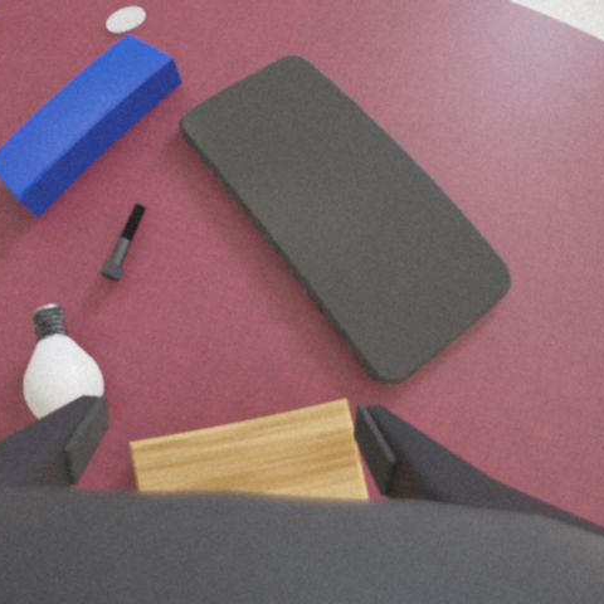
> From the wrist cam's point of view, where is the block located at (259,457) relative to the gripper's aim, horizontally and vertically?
Right 0.009 m, then down 0.027 m
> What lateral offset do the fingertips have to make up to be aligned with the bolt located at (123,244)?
Left 0.047 m
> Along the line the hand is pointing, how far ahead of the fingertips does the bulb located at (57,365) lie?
Approx. 0.041 m
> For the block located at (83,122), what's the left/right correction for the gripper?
Left 0.071 m
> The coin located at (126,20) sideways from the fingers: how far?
Left 0.068 m
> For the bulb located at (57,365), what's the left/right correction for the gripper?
Left 0.064 m
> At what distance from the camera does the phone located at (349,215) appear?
Approx. 0.178 m
